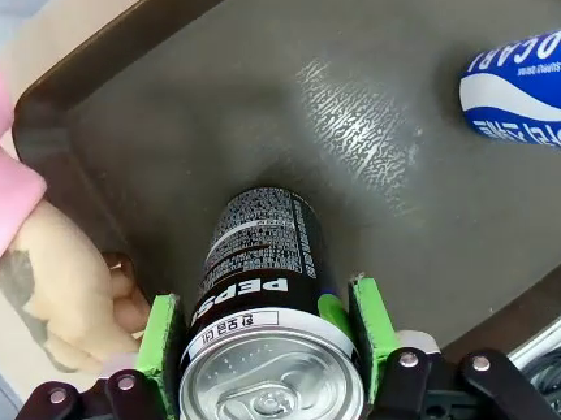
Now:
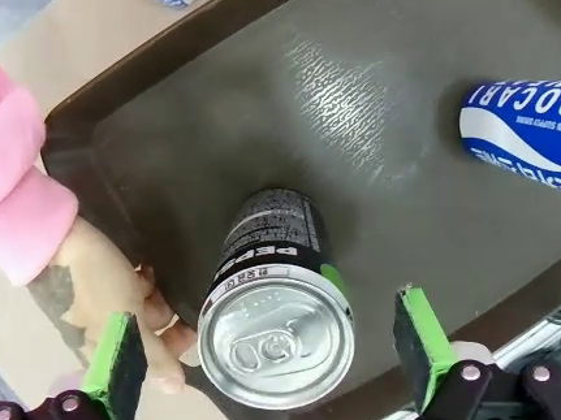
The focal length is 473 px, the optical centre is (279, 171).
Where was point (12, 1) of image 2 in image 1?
[19, 10]
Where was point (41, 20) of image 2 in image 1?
[41, 17]
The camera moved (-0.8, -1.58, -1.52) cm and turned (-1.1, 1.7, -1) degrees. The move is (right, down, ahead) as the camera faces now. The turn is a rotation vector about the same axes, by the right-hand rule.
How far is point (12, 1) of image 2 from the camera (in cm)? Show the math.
Match in image 1: (19, 10)
Lens distortion: too large to triangulate
Depth: about 131.4 cm
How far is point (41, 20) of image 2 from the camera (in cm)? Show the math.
Match in image 1: (41, 17)
Lens distortion: too large to triangulate
Depth: about 47.4 cm
